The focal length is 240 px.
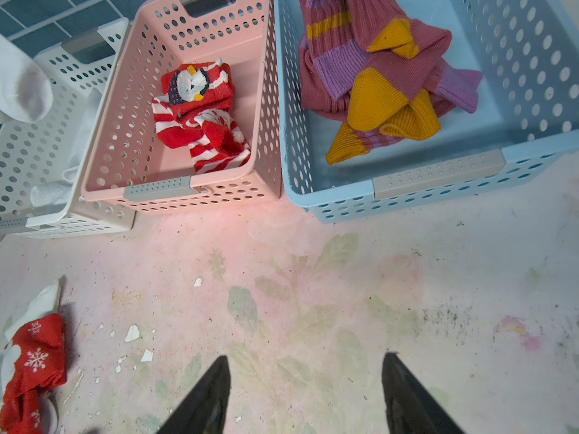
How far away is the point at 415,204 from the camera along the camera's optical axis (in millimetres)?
234

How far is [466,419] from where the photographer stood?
0.178 metres

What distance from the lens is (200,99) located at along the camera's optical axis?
30.4 centimetres

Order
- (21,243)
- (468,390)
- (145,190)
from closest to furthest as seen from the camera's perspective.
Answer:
(468,390)
(145,190)
(21,243)

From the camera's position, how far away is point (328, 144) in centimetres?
29.4

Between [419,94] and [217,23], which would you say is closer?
[419,94]

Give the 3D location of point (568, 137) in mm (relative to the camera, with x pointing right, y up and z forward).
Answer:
(171, 46, 143)

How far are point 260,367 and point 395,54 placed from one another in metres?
0.316

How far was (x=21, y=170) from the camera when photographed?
0.397 m

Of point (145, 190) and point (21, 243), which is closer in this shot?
point (145, 190)

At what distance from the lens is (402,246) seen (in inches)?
9.21

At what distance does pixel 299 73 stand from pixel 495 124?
21.5 centimetres

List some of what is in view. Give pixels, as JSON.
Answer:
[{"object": "blue basket", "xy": [339, 206]}]

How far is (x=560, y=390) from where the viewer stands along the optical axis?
16.6 cm

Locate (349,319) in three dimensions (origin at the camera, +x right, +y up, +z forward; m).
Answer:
(0.058, -0.091, 0.228)

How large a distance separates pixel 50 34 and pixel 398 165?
0.645 m

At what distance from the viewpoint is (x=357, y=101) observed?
0.722ft

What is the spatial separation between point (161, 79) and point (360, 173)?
34.2 centimetres
